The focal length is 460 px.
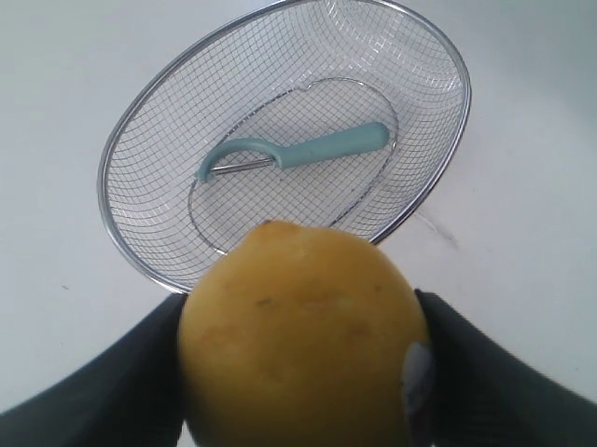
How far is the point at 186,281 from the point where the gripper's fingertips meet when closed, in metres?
0.200

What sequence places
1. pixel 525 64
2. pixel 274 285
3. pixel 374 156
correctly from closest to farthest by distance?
pixel 274 285, pixel 374 156, pixel 525 64

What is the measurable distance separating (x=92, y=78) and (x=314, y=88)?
0.210 metres

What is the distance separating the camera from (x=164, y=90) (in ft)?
1.185

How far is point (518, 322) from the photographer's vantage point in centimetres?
32.7

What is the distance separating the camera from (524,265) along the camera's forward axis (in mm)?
346

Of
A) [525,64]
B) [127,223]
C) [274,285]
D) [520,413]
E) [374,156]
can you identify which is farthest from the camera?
[525,64]

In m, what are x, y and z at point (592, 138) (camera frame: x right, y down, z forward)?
(0.258, -0.057, 0.405)

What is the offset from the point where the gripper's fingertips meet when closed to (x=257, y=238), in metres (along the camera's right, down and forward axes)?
(-0.011, -0.023, -0.012)

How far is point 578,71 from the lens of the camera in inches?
17.46

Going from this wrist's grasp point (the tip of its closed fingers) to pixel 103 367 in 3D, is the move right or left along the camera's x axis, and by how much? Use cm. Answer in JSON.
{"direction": "left", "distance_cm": 3.6}

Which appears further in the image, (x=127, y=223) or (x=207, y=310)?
(x=127, y=223)

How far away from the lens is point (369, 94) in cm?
40.7

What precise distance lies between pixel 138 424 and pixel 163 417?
1.5 centimetres

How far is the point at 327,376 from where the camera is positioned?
82mm

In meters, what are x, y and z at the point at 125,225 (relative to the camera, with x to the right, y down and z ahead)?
(-0.119, 0.016, 0.321)

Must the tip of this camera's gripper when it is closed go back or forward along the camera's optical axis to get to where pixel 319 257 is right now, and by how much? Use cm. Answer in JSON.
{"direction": "back", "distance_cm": 2.3}

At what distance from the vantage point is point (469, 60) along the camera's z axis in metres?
0.445

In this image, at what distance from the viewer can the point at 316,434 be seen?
80 millimetres

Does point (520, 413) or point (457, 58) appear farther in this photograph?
point (457, 58)

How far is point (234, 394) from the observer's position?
3.30 inches

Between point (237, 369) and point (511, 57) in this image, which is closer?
point (237, 369)

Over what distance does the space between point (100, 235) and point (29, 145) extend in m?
0.115

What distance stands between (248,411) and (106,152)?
283 mm

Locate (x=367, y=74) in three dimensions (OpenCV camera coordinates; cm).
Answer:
(6.2, -11.5, 41.0)

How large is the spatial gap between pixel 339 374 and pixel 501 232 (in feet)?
1.032

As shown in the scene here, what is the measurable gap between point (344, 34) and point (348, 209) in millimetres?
158
